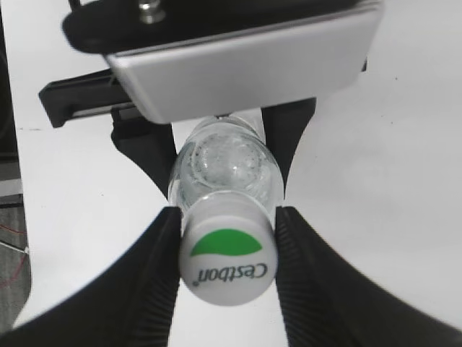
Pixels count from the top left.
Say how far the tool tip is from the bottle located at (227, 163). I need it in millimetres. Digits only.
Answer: 43
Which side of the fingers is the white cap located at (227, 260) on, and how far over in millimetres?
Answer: 1 to the left
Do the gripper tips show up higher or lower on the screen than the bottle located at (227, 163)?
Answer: lower
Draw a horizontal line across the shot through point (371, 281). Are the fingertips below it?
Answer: no
